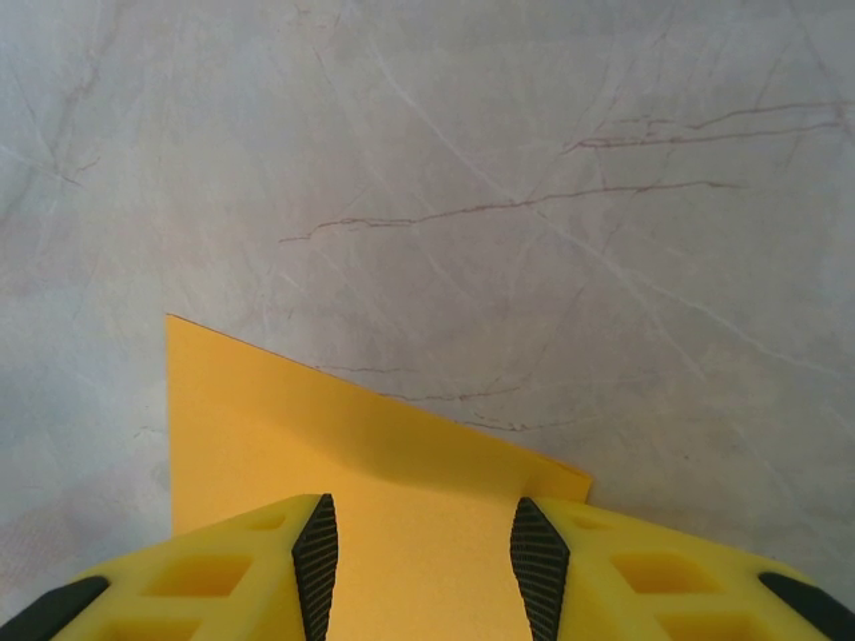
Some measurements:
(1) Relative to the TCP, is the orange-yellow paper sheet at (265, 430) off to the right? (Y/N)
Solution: N
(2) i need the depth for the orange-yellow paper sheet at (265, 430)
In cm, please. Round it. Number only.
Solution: 11
